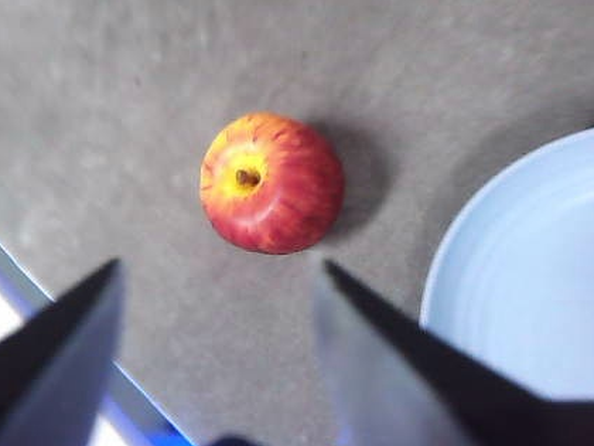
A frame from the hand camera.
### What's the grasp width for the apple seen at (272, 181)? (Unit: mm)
76 millimetres

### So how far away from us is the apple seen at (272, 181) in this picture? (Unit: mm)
309 millimetres

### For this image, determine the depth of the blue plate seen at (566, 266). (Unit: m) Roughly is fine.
0.30 metres

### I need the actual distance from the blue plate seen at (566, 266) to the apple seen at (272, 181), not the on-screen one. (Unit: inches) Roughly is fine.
6 inches

